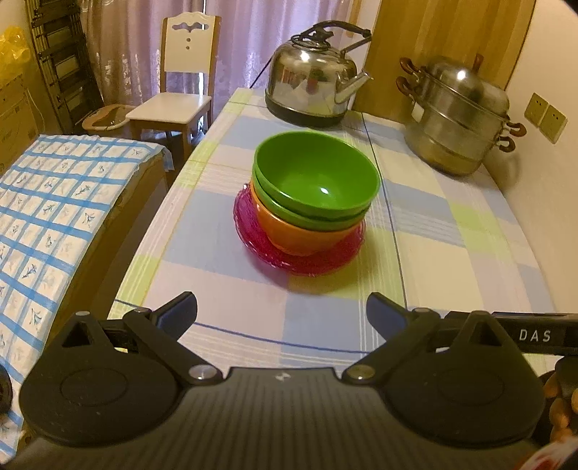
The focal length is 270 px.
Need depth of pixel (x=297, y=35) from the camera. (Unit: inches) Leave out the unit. 21.9
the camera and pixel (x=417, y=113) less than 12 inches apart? no
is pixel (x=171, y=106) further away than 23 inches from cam yes
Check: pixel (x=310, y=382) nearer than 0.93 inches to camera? no
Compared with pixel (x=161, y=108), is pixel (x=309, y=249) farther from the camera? no
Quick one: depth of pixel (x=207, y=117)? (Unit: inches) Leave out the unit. 59.8
